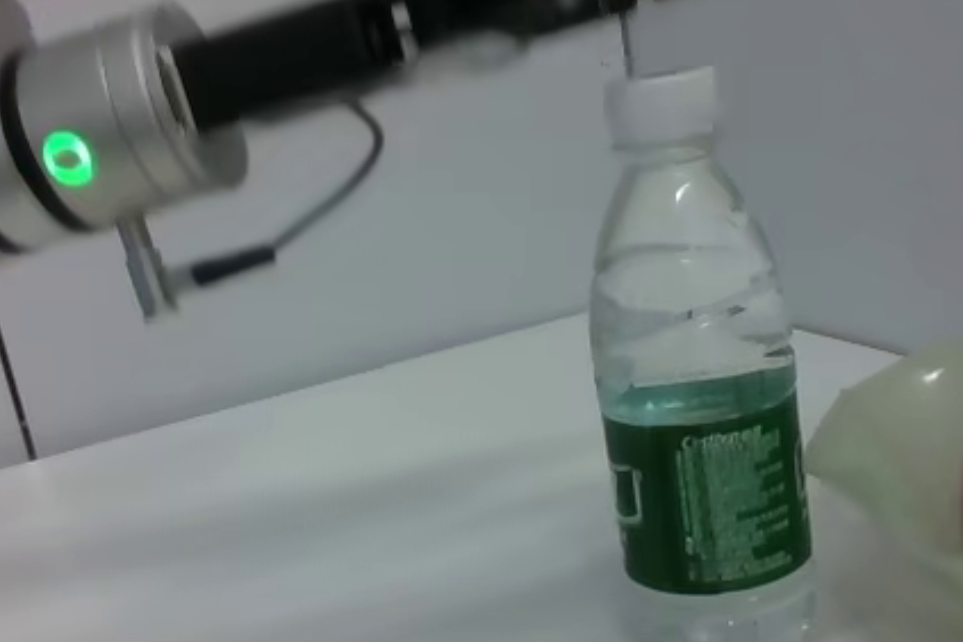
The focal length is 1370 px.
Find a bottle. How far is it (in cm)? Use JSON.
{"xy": [690, 319], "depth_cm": 37.9}
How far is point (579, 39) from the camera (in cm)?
83.2
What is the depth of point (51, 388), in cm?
75.5
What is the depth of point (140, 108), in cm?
38.1
